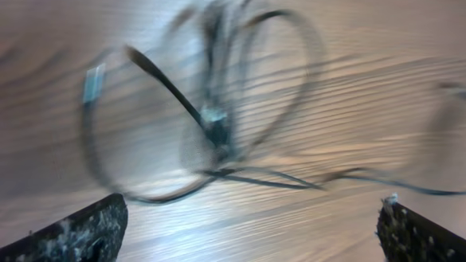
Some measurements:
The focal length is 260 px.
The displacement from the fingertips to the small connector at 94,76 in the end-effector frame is 13.3 cm to the left, 1.1 cm up and 13.5 cm forward.
